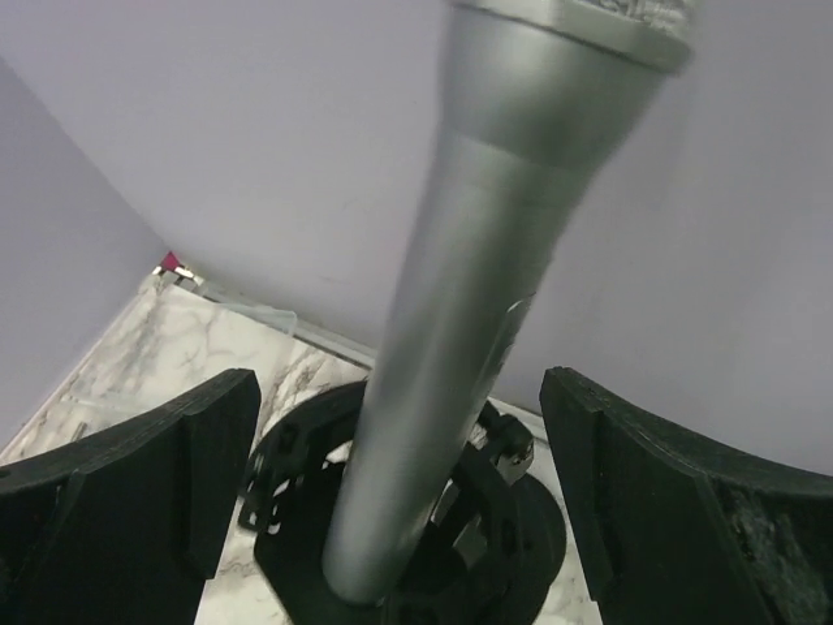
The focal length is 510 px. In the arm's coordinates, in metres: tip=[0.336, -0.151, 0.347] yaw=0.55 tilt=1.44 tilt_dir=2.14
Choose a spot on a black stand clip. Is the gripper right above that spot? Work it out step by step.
Black stand clip: pixel (514, 541)
Where the gripper would land: (399, 382)
Gap right in the image ~ 0.030 m
Gap up in the image ~ -0.037 m
Image right, in the arm's axes = (cos(yaw), sin(yaw)) = (cos(0.55), sin(0.55)) = (0.853, 0.523)
Image up, in the arm's axes = (-sin(yaw), cos(yaw)) = (-0.523, 0.853)
Move = gap right * image right + gap up * image up = 0.030 * (0.853, 0.523) + (-0.037) * (-0.523, 0.853) = (0.045, -0.016) m
Target = tip + move = (0.336, -0.151) + (0.045, -0.016) = (0.381, -0.167) m
Distance to move = sqrt(0.045**2 + (-0.016)**2) = 0.048 m
Lined up (within 0.02 m)? 0.048 >= 0.02, so no
